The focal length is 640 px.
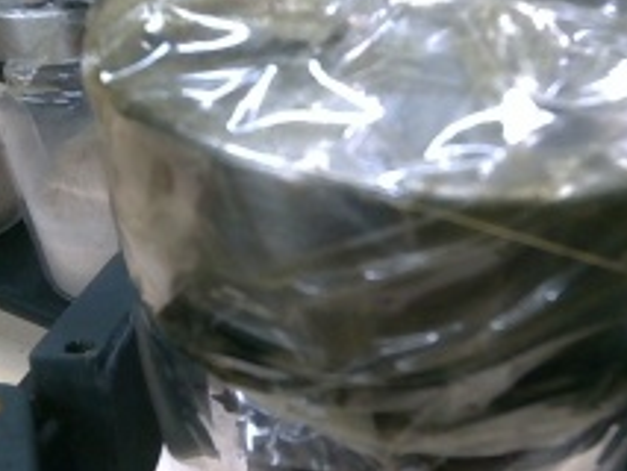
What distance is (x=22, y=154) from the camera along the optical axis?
0.787ft

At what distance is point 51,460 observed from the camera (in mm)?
72

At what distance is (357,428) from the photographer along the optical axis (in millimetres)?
63

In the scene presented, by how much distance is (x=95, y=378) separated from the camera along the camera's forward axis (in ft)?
0.247

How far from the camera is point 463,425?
0.210 feet

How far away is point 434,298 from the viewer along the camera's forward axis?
2.24 inches

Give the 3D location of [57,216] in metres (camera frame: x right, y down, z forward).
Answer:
(-0.100, -0.007, 0.252)

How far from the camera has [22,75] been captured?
0.220m

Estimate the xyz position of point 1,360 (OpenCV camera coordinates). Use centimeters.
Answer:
(-13.9, 5.6, 28.5)

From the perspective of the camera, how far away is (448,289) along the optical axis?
5.7cm

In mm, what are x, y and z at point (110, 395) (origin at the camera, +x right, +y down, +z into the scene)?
(-24, 19, 76)

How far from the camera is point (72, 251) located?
26.1 centimetres
